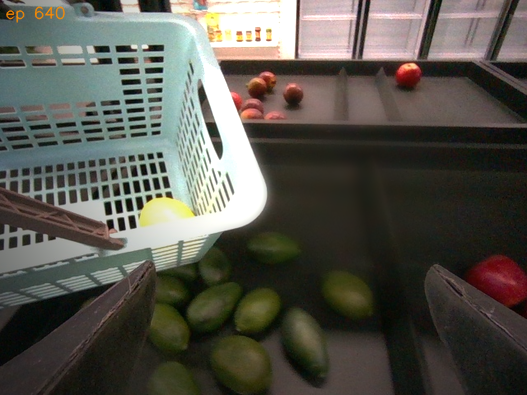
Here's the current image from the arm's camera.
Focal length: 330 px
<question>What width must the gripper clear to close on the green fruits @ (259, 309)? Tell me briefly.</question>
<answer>I'd put it at 7.7 cm.</answer>
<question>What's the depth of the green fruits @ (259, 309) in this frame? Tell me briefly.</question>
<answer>Depth: 46.3 cm.</answer>
